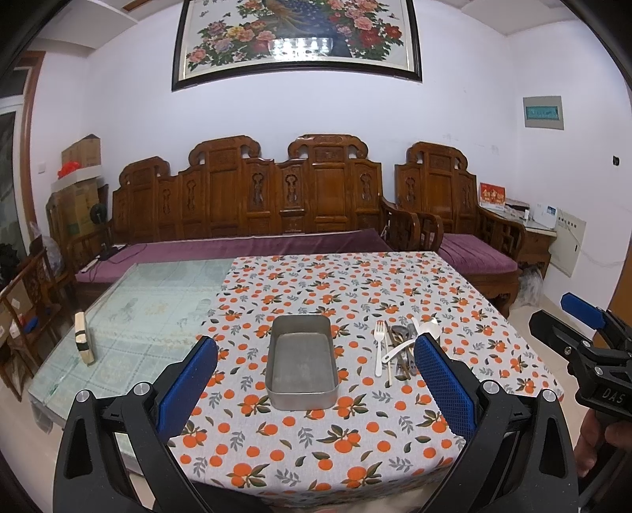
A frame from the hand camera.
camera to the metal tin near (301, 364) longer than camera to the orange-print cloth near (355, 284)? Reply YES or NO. NO.
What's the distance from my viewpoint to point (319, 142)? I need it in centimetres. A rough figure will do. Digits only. 143
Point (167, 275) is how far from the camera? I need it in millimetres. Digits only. 819
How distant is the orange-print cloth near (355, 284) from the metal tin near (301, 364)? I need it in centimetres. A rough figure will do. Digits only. 36
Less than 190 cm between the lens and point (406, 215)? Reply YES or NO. YES.
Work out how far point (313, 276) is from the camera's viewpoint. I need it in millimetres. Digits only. 800
